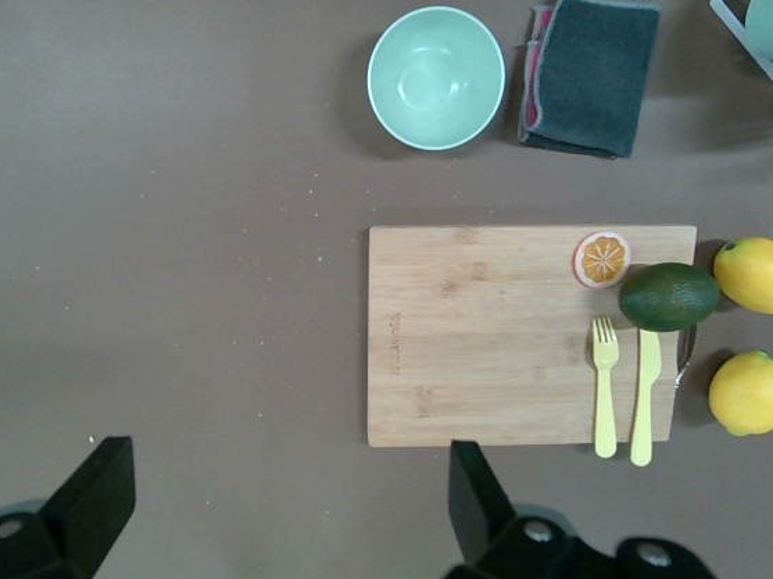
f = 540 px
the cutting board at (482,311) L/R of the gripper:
Right.
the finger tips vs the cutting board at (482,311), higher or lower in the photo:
Lower.
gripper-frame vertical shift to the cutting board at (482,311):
3.9 cm down.
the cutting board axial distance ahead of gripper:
37.7 cm.
